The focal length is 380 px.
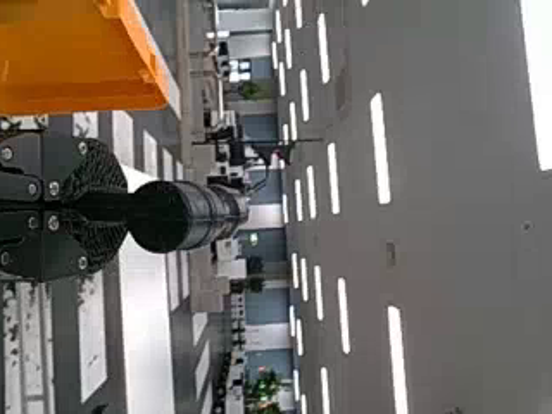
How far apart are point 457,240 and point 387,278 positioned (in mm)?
1683

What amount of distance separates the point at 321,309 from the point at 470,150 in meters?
6.317

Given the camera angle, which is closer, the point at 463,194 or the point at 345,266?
the point at 463,194

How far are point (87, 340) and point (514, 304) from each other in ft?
8.959

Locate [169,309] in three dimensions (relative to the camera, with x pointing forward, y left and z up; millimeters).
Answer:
(5206, 1512, -1459)

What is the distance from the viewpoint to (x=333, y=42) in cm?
632.5

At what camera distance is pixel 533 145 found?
214.1 centimetres

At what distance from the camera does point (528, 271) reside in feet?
7.325

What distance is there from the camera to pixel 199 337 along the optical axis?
7558 mm

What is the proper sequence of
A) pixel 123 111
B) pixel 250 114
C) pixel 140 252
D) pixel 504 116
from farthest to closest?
pixel 250 114 > pixel 123 111 > pixel 504 116 > pixel 140 252

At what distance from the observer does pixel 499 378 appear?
8.397 feet

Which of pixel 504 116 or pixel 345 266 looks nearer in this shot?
pixel 504 116

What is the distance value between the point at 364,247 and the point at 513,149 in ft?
10.353

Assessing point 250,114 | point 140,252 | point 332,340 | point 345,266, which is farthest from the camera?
point 250,114

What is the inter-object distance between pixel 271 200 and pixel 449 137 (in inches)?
421.81

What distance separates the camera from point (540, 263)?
2.141 m

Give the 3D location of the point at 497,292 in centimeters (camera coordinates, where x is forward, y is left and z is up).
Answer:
(251.9, -141.8, -55.0)

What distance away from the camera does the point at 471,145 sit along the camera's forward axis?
2.728 metres

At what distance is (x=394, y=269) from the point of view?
4.312 m

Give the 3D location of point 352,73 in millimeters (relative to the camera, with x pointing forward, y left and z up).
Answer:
(5389, -1074, 1900)

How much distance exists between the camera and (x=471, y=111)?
2709mm

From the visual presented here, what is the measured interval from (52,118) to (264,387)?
10340 millimetres
